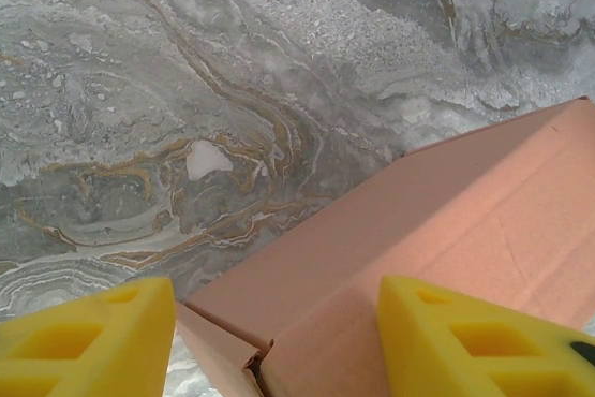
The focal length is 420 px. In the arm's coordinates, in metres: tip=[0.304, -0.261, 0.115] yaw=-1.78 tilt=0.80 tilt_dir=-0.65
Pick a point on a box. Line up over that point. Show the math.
Box: at (435, 217)
Where the gripper would land: (184, 278)
Gap right in the picture: about 0.047 m
Gap up in the picture: about 0.019 m
Picture right, in the arm's axes = (cos(yaw), sin(yaw)) = (cos(-1.78), sin(-1.78)) = (-0.208, -0.978)
Picture up, in the arm's axes = (-sin(yaw), cos(yaw)) = (0.978, -0.208)
Move = gap right * picture right + gap up * picture up = 0.047 * (-0.208, -0.978) + 0.019 * (0.978, -0.208) = (0.009, -0.050) m
New position = tip + move = (0.304, -0.261) + (0.009, -0.050) = (0.313, -0.311) m
Length of the move = sqrt(0.009^2 + (-0.050)^2) = 0.051 m
Already lined up (within 0.02 m)? 0.051 >= 0.02, so no
